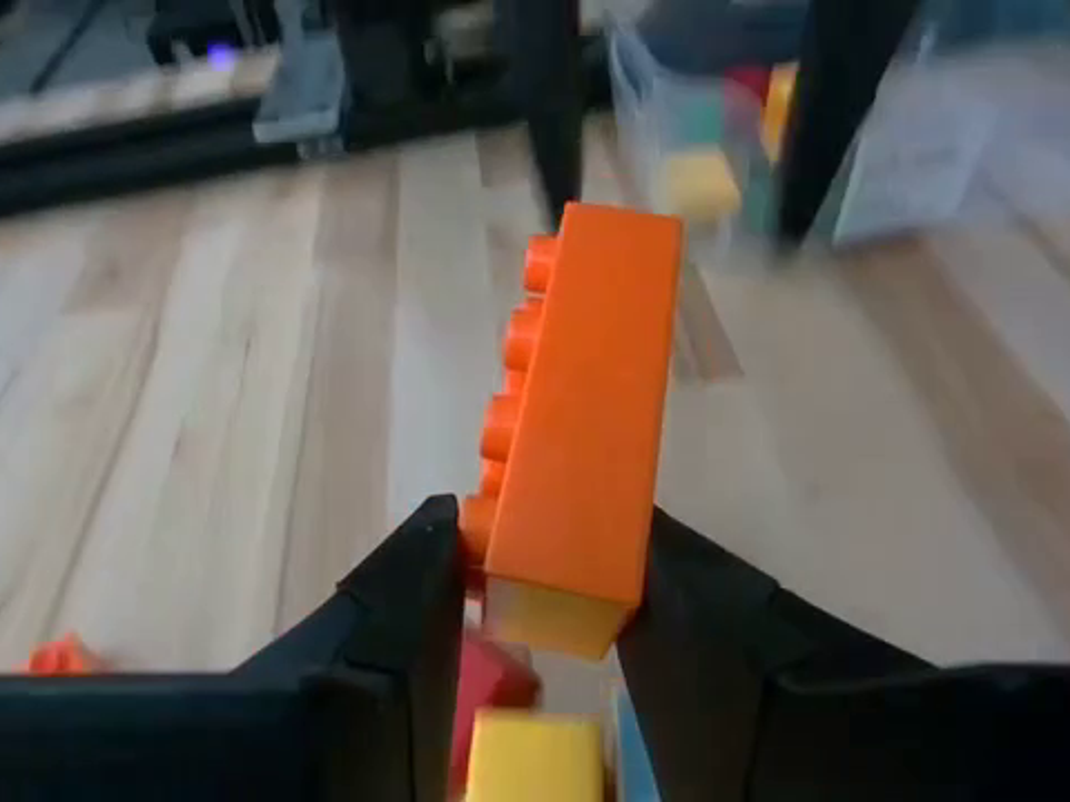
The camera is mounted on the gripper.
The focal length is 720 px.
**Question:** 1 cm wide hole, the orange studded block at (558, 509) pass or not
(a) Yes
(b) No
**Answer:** b

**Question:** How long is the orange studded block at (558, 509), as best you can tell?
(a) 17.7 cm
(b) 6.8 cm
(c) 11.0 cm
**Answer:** b

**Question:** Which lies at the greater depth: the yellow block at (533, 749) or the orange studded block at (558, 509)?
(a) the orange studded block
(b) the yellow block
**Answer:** b

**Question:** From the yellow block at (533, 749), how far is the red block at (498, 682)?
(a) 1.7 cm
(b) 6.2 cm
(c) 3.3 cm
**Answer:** a

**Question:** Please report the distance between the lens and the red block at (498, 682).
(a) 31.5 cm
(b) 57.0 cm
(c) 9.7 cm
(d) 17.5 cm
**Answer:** d

